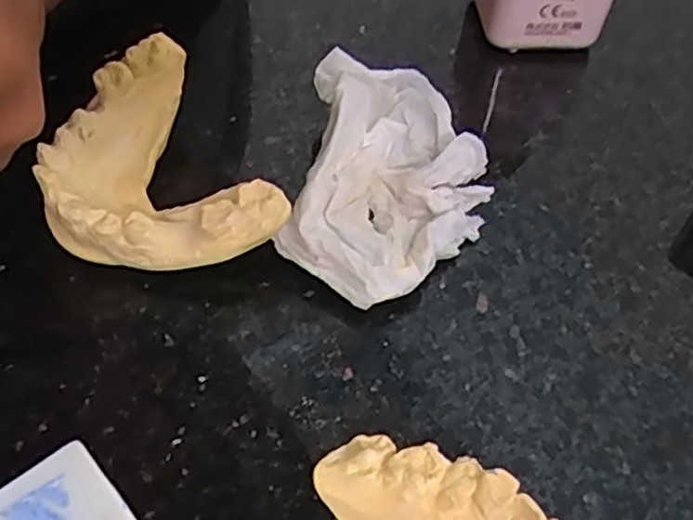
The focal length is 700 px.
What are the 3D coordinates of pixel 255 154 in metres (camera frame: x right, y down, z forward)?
(-0.027, -0.032, 0.211)

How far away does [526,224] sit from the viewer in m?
0.200

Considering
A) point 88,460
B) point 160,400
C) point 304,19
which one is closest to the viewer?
point 88,460

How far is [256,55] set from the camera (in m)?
0.241

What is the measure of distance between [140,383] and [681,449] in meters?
0.127

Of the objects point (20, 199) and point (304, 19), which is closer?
point (20, 199)

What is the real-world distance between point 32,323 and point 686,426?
0.524 ft

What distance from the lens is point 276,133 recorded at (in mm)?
217

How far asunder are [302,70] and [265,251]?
0.261 ft

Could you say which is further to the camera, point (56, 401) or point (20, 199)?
point (20, 199)

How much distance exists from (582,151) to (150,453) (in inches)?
6.20

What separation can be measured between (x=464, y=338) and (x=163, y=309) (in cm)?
7.6

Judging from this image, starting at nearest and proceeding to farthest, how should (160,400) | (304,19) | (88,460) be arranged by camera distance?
(88,460), (160,400), (304,19)

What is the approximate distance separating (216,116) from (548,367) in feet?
0.408

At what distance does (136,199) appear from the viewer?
0.623 ft

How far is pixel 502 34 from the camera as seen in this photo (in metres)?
0.244

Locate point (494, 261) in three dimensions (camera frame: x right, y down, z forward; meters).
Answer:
(0.041, 0.000, 0.192)

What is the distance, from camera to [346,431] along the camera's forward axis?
159 mm

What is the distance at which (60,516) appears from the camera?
13.4 cm

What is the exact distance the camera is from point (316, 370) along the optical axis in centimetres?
16.9

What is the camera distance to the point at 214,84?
0.750 feet

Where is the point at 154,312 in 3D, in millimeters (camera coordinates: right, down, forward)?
(-48, 13, 177)
